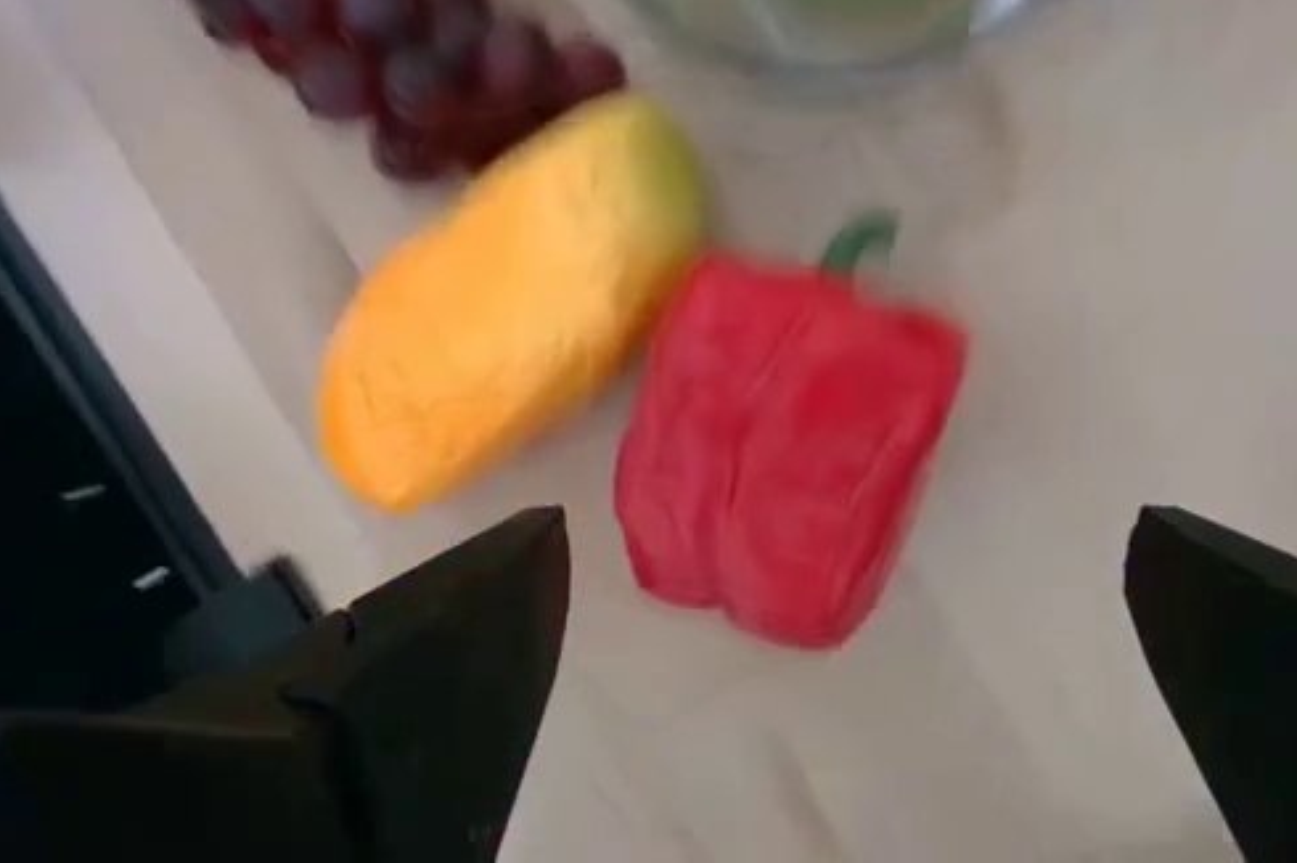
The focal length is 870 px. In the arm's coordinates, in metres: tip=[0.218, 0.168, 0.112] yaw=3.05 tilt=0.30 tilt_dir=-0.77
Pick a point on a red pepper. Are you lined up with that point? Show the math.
Red pepper: pixel (800, 374)
Where the gripper would land: (895, 426)
Gap right in the picture ≈ -0.019 m
Gap up in the picture ≈ 0.010 m
Picture right, in the arm's axes = (cos(yaw), sin(yaw)) = (cos(3.05), sin(3.05)) = (-0.996, 0.091)
Picture up, in the arm's axes = (-sin(yaw), cos(yaw)) = (-0.091, -0.996)
Move = gap right * picture right + gap up * picture up = -0.019 * (-0.996, 0.091) + 0.010 * (-0.091, -0.996) = (0.018, -0.012) m
New position = tip + move = (0.218, 0.168) + (0.018, -0.012) = (0.236, 0.156) m
Distance to move = sqrt(0.018^2 + (-0.012)^2) = 0.022 m
Lined up (within 0.02 m)? 0.022 >= 0.02, so no
